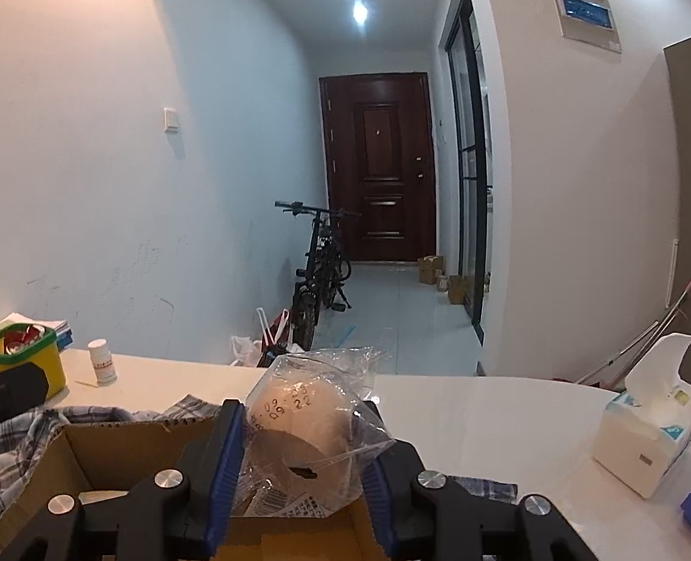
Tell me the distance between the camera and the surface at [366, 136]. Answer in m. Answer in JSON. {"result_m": 3.83}
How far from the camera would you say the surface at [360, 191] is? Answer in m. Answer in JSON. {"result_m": 4.00}
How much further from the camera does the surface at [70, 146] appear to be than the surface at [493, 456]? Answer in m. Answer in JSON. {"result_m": 0.42}
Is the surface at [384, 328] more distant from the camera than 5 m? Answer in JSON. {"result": false}
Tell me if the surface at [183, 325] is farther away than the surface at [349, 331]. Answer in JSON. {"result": false}
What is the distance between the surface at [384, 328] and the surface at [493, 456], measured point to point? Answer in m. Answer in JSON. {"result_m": 2.18}
